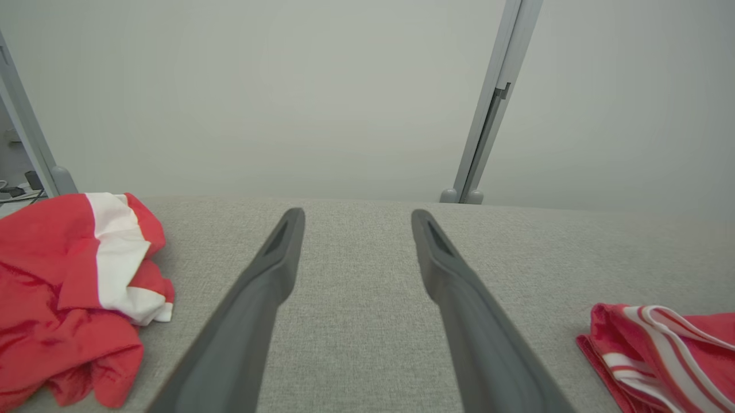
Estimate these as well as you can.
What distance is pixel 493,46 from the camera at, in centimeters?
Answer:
54.7 centimeters from the camera.
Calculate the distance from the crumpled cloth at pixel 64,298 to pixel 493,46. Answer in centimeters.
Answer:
Somewhere around 69.6 centimeters.
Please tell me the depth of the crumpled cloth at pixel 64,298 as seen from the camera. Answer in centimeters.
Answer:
17.8 centimeters or so.
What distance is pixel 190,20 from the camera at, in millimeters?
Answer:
Pixel 190,20 sits about 504 millimeters away.
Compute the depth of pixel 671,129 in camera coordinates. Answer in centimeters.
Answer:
Estimated at 64.3 centimeters.
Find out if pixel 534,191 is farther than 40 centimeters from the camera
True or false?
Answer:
true
